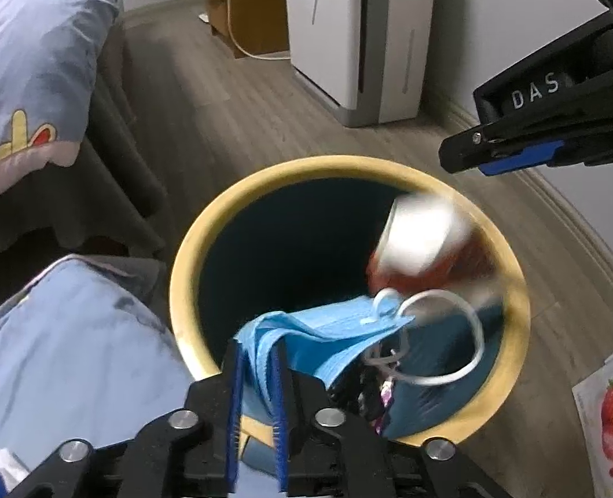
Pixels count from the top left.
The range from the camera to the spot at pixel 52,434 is 18cm.
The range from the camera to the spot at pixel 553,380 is 44cm.
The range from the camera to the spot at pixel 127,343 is 23cm.
